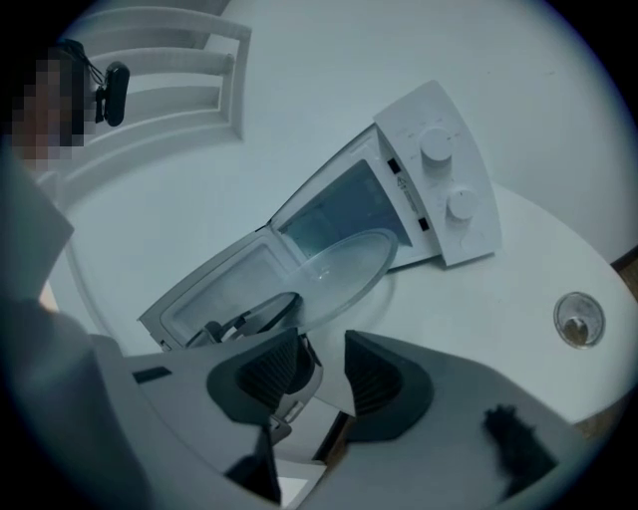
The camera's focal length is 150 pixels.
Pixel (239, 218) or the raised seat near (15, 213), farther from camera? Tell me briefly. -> I can't see the raised seat here.
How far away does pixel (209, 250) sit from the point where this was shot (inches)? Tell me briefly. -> The z-distance from the camera to pixel (209, 250) is 19.2 inches.
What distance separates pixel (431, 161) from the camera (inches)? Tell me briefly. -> In this image, the depth of pixel (431, 161) is roughly 5.4 inches.
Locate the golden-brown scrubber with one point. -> There isn't a golden-brown scrubber in this view.
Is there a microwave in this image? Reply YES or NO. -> YES
